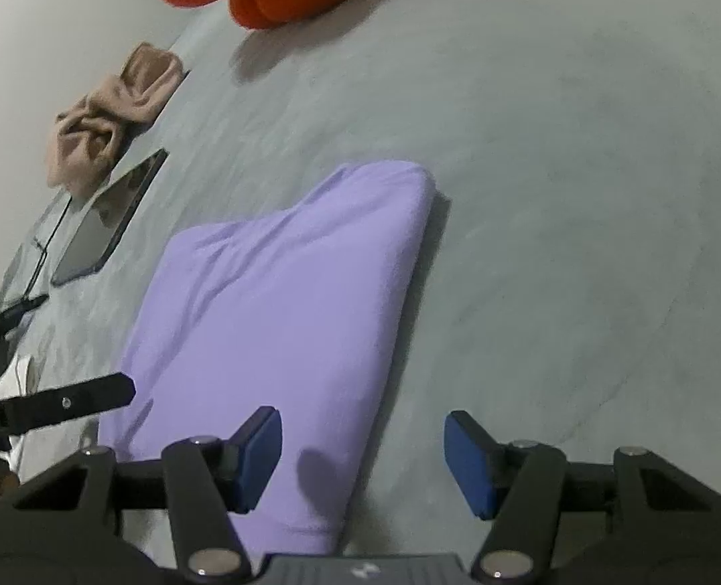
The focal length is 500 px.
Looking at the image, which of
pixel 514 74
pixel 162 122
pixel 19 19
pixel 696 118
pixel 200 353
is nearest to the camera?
pixel 696 118

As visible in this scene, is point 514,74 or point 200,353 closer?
point 514,74

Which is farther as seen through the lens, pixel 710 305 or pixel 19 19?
pixel 19 19

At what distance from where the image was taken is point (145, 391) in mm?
290

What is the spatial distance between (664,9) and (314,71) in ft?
0.980

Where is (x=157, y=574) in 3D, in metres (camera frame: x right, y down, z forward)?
(-0.025, 0.035, 0.051)

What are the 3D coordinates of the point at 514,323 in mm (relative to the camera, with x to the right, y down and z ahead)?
(53, 11, 168)

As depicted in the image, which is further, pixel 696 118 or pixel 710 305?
pixel 696 118

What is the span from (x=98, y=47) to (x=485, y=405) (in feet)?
7.230

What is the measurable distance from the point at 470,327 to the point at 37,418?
21.5cm

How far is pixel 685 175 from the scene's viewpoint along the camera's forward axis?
0.149m

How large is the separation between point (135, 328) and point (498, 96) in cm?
28.5

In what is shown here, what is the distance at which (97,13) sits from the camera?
1.690m

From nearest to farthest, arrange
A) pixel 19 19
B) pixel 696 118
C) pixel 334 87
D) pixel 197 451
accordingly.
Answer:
pixel 197 451 < pixel 696 118 < pixel 334 87 < pixel 19 19

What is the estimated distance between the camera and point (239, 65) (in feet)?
1.923

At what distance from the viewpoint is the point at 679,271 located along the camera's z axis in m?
0.136

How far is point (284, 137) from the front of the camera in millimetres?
371

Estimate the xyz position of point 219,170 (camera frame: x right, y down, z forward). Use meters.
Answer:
(-0.124, -0.107, 0.418)

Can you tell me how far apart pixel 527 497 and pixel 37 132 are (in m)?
2.006

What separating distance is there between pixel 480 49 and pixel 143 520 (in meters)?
0.333

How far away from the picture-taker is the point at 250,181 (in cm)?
36.4

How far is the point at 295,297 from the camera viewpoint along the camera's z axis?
241 millimetres

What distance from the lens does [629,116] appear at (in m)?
0.178
